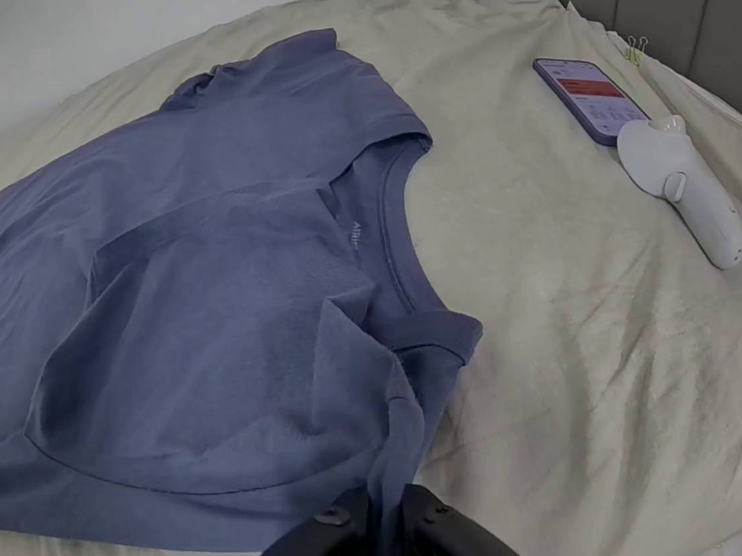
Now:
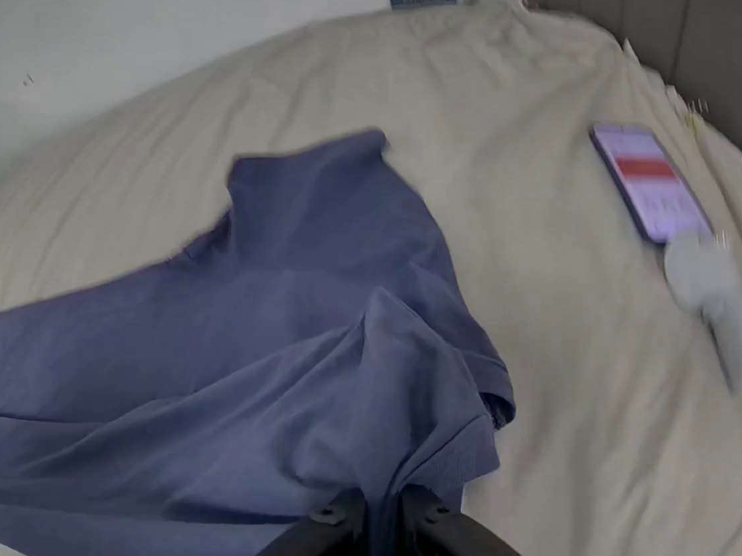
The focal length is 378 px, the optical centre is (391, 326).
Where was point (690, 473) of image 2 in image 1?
[690, 337]
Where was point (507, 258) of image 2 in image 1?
[454, 149]
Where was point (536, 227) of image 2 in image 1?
[483, 127]
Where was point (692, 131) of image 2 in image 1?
[634, 63]
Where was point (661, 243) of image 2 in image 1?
[612, 139]
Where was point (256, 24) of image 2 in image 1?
[210, 11]
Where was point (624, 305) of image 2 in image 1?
[583, 185]
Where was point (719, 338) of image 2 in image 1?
[689, 215]
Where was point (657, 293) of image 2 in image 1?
[614, 175]
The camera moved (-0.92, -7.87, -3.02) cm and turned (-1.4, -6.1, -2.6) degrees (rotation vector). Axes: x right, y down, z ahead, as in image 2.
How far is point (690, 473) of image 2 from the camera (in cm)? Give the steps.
Same point in image 1: (690, 337)
Lens distortion: too large to triangulate
Estimated depth ≈ 17.0 cm
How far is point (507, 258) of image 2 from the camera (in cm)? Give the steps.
Same point in image 1: (454, 149)
Lens distortion: too large to triangulate
Estimated depth ≈ 27.0 cm
